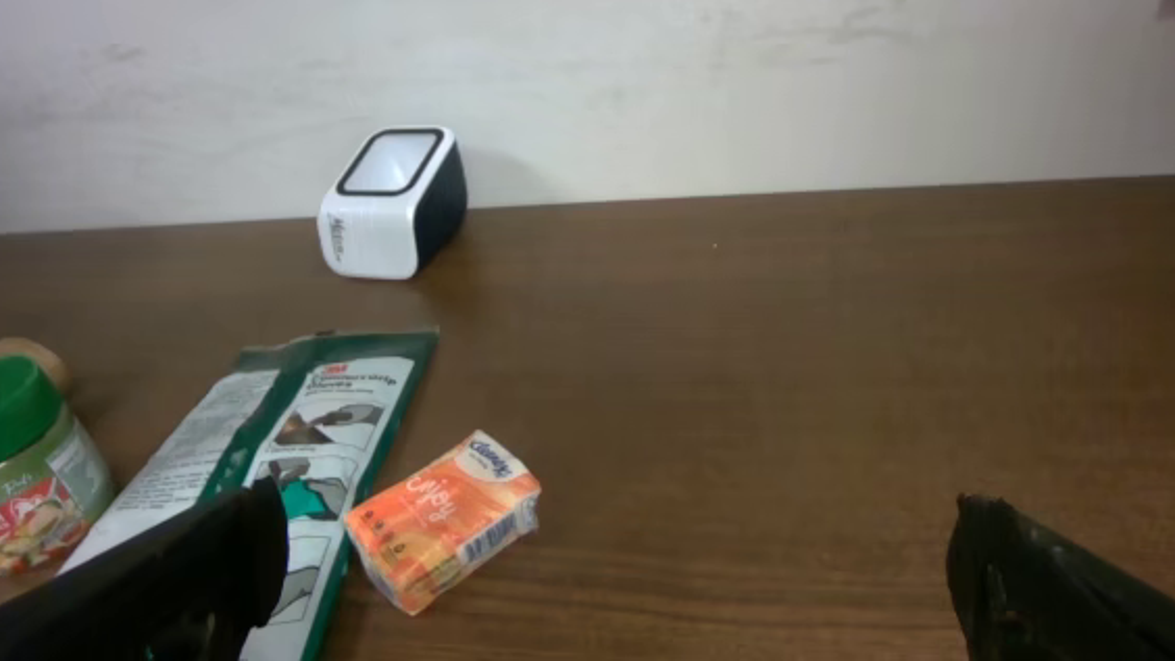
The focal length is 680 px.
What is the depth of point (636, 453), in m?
0.345
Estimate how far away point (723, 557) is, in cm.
28.6
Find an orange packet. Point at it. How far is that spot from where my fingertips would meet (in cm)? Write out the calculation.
Where the fingertips would meet: at (598, 531), depth ≈ 9.5 cm
Orange packet: at (436, 524), depth ≈ 28.3 cm
Ahead = object depth − fingertip depth = 28.3 − 9.5 = 18.8 cm
Right of the fingertips ≈ -6.9 cm
Down from the fingertips ≈ 6.7 cm
Straight-line distance = √(ahead² + right² + down²) = √(18.8² + (-6.9)² + 6.7²) = 21.1 cm
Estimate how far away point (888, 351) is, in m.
0.396
